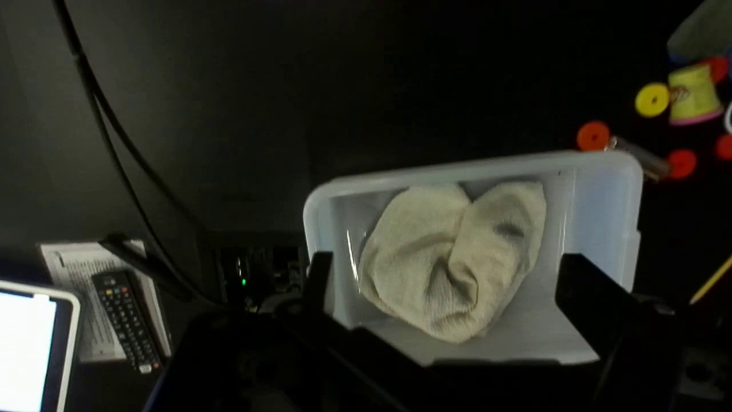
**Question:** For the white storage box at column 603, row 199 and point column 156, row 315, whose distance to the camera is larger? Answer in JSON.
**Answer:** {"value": "point column 156, row 315"}

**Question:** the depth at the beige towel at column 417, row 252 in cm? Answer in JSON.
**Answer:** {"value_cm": 55.0}

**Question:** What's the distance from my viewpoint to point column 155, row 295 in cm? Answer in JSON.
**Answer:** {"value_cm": 57.6}

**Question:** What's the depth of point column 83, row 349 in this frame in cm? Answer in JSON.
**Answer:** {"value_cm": 60.6}

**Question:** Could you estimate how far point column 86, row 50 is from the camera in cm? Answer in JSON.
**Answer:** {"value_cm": 46.4}

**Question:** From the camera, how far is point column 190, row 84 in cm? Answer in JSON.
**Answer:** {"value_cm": 48.1}

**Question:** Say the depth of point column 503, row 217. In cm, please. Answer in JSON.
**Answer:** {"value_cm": 53.1}

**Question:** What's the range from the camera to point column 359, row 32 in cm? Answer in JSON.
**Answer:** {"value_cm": 46.2}

